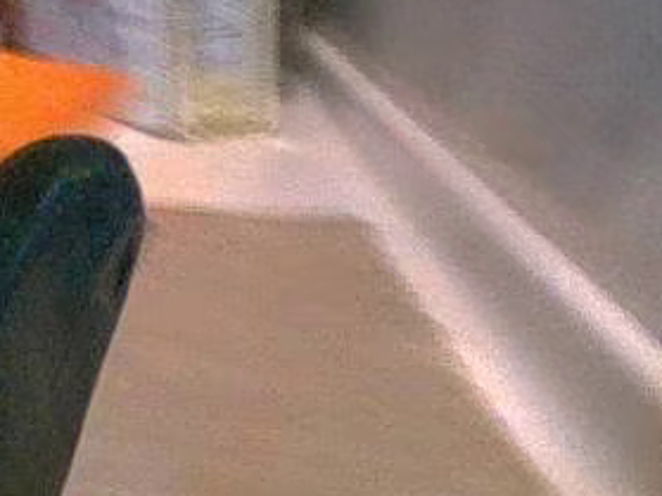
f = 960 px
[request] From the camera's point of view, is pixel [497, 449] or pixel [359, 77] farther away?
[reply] pixel [359, 77]
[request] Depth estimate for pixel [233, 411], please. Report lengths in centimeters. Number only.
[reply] 25.2
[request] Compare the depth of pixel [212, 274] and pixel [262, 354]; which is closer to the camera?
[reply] pixel [262, 354]
